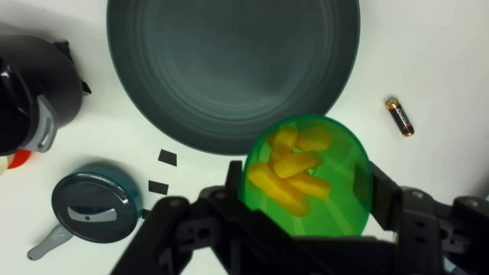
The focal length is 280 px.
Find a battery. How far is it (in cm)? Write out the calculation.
Position in the image: (400, 116)
Endpoints: (388, 97), (411, 136)
Apparent size = sqrt((411 - 388)**2 + (136 - 97)**2) = 45 px
Physical size ~ 5.3 cm
Depth = focal length * physical size / apparent size = 280 * 5.3 / 45 = 33.0 cm
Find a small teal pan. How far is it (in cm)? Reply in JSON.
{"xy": [95, 202], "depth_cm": 35.8}
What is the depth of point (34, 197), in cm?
40.1
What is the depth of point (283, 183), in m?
0.16
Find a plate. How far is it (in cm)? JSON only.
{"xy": [236, 54], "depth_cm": 30.8}
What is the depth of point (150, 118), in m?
0.31
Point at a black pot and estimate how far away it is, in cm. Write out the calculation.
Position in the image: (57, 84)
Endpoints: (42, 39), (42, 152)
Apparent size = 152 - 39 = 113 px
Physical size ~ 12.1 cm
Depth = focal length * physical size / apparent size = 280 * 12.1 / 113 = 30.0 cm
